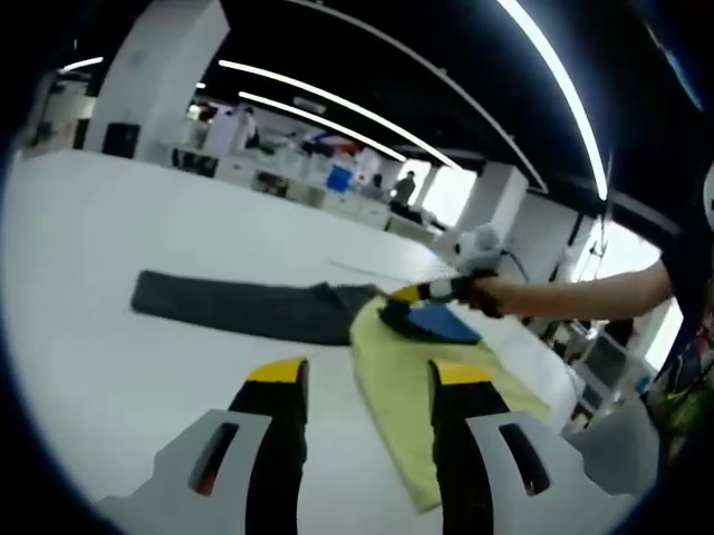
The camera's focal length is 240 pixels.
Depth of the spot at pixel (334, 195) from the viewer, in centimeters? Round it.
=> Maybe 237 cm.
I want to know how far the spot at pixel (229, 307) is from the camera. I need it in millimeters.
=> The camera is 273 mm from the spot at pixel (229, 307).
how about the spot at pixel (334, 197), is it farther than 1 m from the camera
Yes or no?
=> yes
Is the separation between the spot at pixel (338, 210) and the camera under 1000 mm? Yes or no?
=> no
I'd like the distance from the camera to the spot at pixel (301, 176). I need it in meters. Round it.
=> Around 2.30 m.
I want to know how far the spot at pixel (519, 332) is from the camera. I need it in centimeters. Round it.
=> About 67 cm from the camera.
